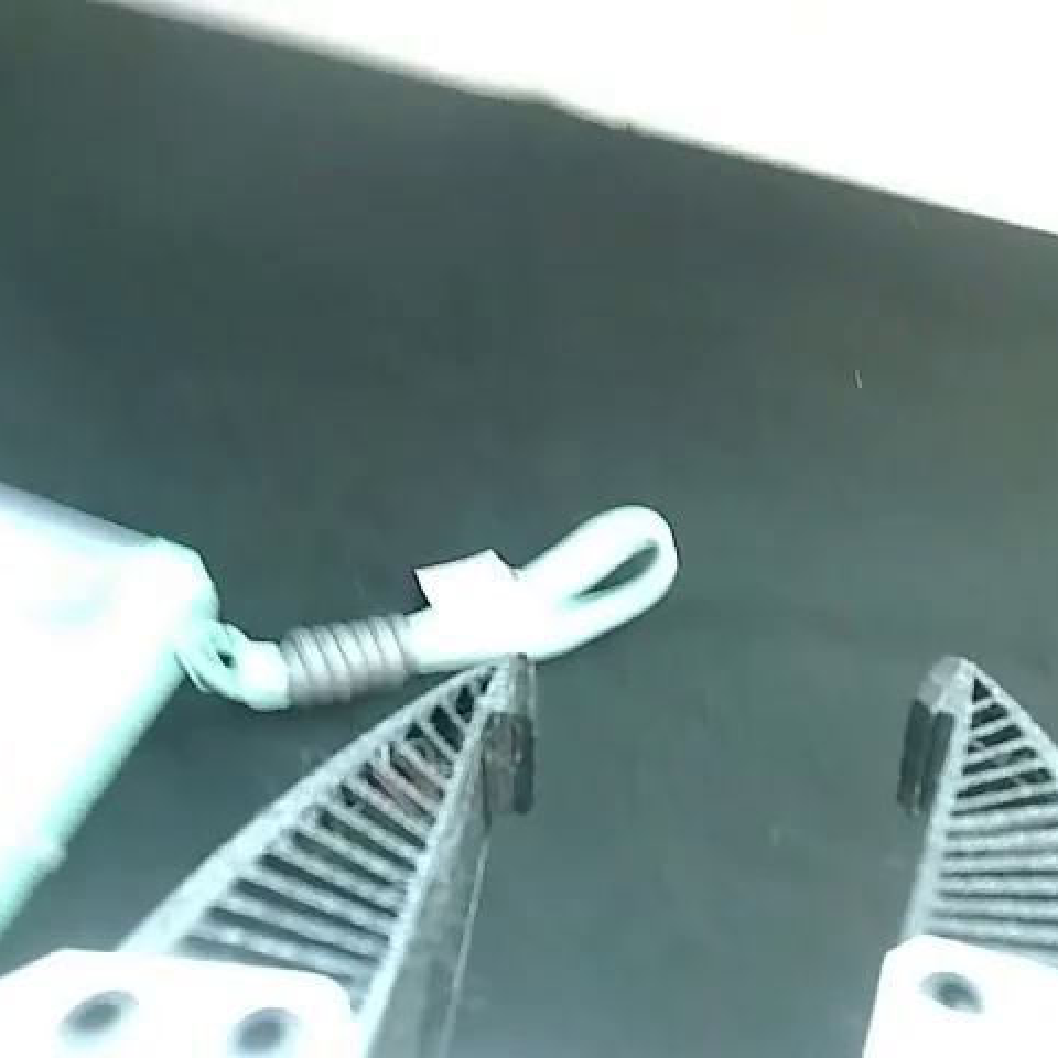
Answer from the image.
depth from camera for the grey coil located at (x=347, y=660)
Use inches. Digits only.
11.1
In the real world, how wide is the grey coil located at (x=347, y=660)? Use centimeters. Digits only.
2.2
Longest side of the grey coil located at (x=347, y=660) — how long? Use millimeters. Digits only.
34
